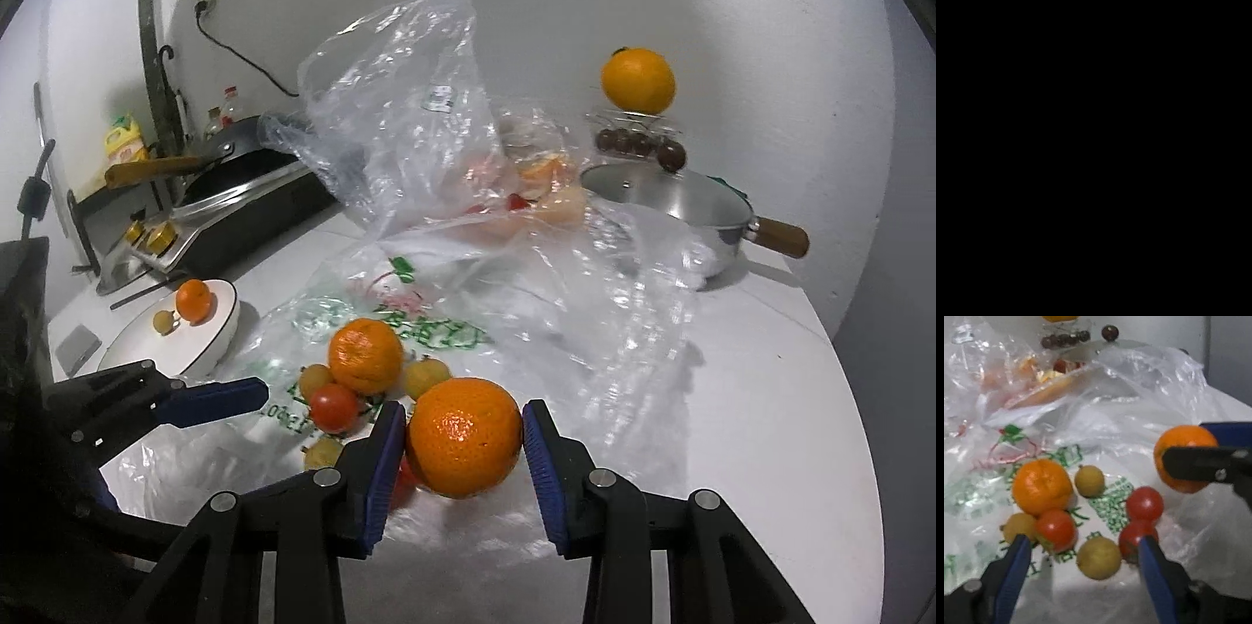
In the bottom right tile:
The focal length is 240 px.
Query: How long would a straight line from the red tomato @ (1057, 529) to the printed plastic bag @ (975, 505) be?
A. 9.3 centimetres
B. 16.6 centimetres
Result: A. 9.3 centimetres
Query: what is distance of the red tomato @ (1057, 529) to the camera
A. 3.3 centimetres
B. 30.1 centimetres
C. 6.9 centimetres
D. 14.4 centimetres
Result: D. 14.4 centimetres
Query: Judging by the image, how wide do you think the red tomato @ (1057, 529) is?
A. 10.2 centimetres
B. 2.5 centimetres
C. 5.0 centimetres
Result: B. 2.5 centimetres
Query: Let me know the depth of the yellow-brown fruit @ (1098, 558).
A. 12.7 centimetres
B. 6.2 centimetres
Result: A. 12.7 centimetres
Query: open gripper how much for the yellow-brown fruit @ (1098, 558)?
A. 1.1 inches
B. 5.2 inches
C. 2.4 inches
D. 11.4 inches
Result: A. 1.1 inches
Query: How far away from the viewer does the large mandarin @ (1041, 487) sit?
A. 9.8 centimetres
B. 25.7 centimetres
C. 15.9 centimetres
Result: C. 15.9 centimetres
